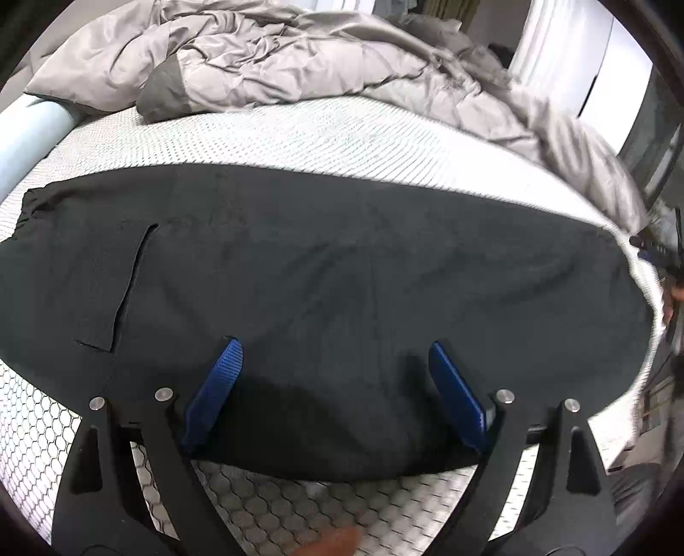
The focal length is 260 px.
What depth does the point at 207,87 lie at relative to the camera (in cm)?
37.6

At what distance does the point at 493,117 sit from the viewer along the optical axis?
0.500 meters

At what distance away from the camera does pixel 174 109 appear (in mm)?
364

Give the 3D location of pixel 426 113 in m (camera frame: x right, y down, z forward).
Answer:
(0.215, -0.375, 0.510)

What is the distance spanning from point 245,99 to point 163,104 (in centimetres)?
16.8

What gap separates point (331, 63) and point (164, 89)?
0.365 meters

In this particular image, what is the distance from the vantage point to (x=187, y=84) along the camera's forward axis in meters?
0.362

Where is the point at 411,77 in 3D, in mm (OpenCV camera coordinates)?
(193, -491, 507)

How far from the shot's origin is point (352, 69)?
0.473 meters

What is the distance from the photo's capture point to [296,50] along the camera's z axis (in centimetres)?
46.7

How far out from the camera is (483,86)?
0.509 metres

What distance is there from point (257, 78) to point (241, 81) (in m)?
0.034

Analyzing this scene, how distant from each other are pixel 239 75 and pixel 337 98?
23.3 cm

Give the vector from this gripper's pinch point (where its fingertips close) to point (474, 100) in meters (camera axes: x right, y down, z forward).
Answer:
(0.359, -0.483, 0.372)

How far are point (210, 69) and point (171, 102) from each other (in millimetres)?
125

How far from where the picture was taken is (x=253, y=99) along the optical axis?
0.417m

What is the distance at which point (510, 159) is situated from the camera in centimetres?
53.5

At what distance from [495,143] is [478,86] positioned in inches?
7.29

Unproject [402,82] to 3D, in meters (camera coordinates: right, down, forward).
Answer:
(0.168, -0.470, 0.510)
